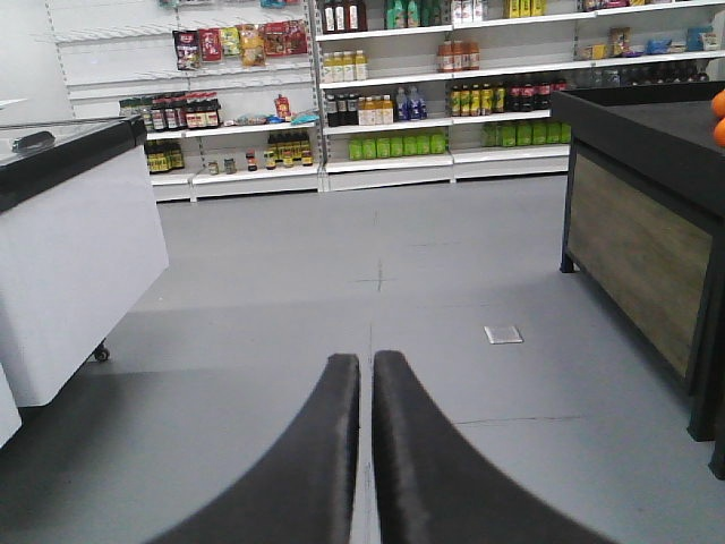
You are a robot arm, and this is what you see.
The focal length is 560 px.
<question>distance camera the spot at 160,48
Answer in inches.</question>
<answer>About 158.3 in.</answer>
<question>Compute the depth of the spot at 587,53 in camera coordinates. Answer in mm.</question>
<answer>About 3855 mm.</answer>
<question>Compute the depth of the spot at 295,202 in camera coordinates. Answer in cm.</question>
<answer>About 378.4 cm.</answer>
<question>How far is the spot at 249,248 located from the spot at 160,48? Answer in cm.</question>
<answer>About 194.4 cm.</answer>
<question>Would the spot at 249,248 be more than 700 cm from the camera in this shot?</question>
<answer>No.</answer>
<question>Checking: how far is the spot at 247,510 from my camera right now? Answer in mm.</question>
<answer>About 64 mm.</answer>
